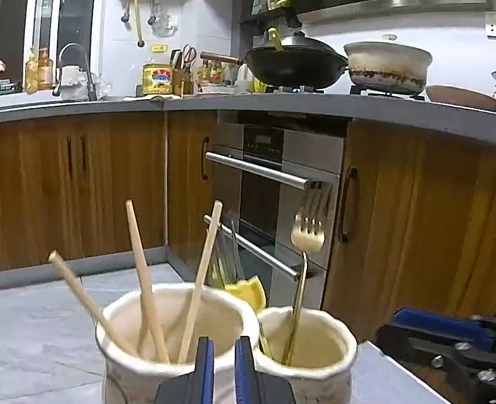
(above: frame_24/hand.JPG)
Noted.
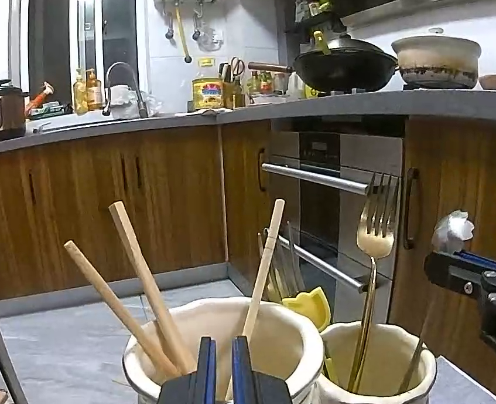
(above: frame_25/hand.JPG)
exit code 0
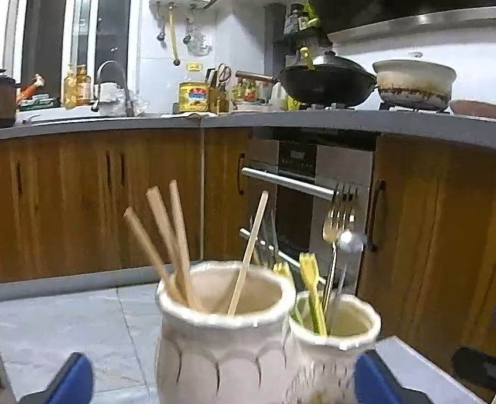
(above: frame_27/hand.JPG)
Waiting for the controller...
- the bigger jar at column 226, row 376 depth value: 18.0 centimetres
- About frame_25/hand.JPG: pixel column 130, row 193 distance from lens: 149.4 centimetres
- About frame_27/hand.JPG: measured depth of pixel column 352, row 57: 154.2 centimetres
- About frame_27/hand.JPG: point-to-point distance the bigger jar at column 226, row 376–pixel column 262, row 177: 92.6 centimetres
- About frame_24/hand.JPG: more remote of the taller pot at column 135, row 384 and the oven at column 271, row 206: the oven
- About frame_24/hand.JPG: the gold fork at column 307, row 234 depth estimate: 28.8 centimetres
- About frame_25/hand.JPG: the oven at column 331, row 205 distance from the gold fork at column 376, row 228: 65.5 centimetres
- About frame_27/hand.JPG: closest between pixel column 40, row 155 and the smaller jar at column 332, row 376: the smaller jar at column 332, row 376
